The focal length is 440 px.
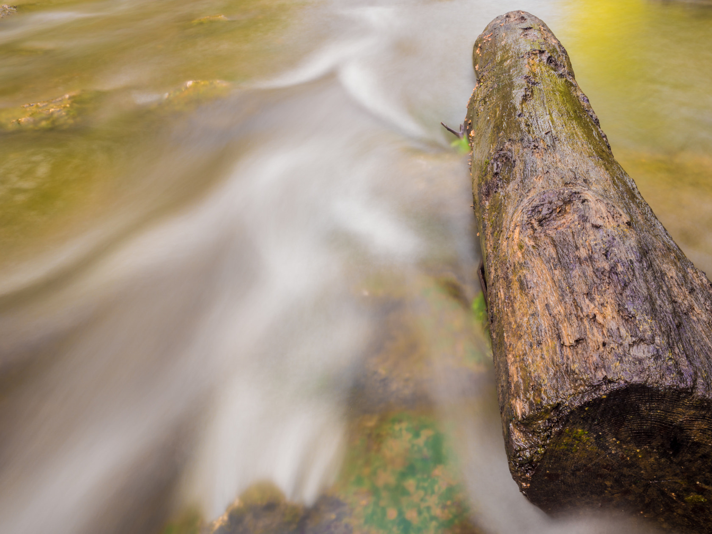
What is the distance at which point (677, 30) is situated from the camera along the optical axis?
231 inches

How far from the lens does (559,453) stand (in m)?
1.60

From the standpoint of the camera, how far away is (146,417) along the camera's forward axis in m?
2.54

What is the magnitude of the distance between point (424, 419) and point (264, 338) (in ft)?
3.75

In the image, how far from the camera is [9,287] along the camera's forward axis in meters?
3.33

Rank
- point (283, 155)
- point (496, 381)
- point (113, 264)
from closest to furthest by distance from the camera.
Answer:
point (496, 381) → point (113, 264) → point (283, 155)

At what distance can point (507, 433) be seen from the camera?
1749 mm

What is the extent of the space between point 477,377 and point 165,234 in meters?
2.71

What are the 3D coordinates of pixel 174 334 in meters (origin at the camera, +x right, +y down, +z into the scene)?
(-1.18, 0.44, 2.94)

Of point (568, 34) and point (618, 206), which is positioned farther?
point (568, 34)

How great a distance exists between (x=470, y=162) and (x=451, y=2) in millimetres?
5052

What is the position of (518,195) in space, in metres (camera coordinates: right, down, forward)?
(0.86, -0.37, 2.28)

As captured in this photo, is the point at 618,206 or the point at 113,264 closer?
the point at 618,206

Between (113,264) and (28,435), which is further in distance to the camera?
(113,264)

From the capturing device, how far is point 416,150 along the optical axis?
419 cm

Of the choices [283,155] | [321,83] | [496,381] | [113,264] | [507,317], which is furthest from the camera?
[321,83]

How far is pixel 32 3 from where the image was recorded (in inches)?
351

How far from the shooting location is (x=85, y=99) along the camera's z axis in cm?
524

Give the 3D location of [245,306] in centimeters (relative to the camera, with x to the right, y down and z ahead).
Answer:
(-76, 27, 306)

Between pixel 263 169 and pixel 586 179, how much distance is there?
2964 millimetres

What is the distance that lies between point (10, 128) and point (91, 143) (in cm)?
95

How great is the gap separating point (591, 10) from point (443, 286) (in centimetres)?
593

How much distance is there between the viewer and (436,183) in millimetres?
3746
